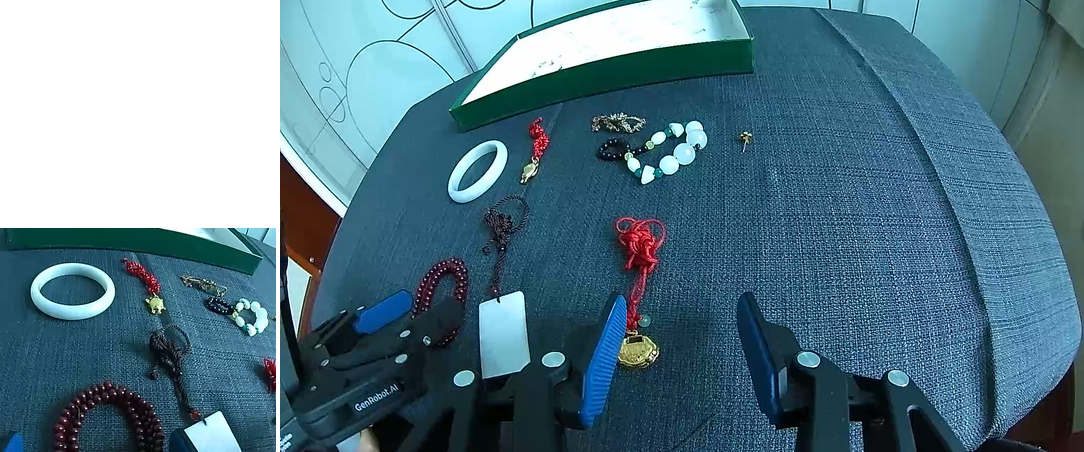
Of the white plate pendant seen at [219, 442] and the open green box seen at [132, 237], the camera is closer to the white plate pendant.
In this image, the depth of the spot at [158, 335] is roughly 159 mm.
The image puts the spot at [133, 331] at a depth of 175 mm.
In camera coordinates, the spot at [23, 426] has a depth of 110 mm.
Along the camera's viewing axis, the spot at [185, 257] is 276 mm out.
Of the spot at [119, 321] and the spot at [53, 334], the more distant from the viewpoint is the spot at [119, 321].
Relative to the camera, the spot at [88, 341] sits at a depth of 159 mm.
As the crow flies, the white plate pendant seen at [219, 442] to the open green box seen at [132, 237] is 216 mm.
